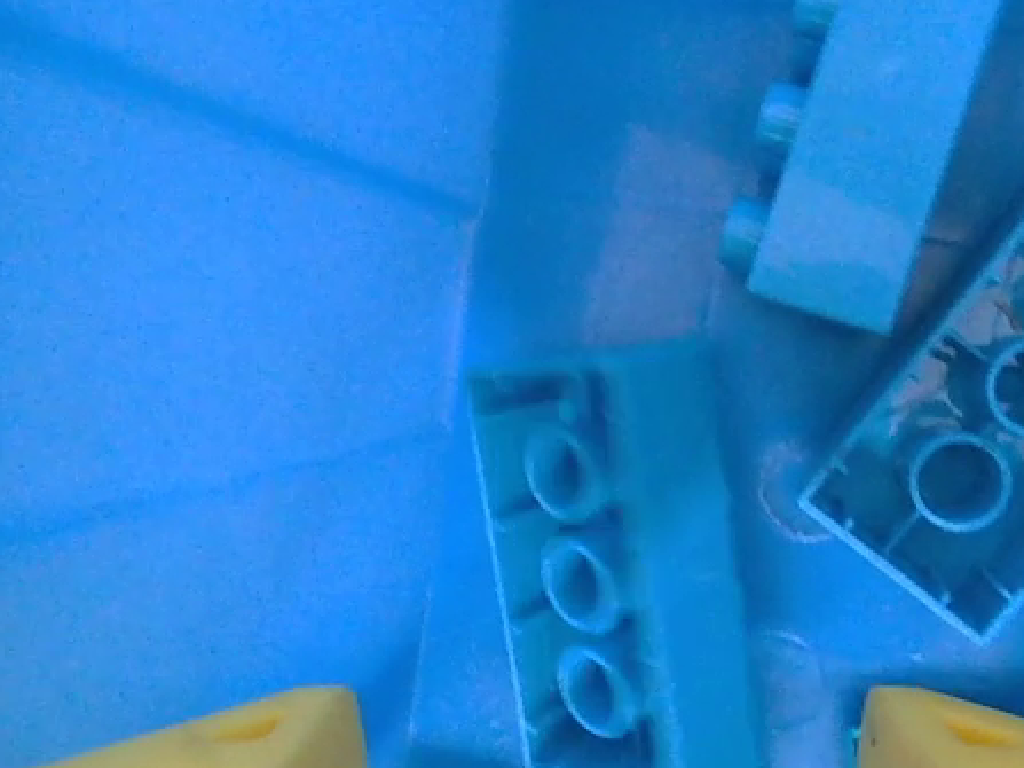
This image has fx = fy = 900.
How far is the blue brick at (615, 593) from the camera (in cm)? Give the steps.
Physical size ≈ 3.5 cm
Edges: (502, 609), (734, 577)
Apparent size = √((734 − 502)² + (609 − 577)²) = 234 px
Distance from the camera = focal length × physical size / apparent size = 900 × 3.5 / 234 = 13.5 cm
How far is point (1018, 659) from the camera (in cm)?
14.0
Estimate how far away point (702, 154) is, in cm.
14.5
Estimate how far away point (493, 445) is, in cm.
12.9
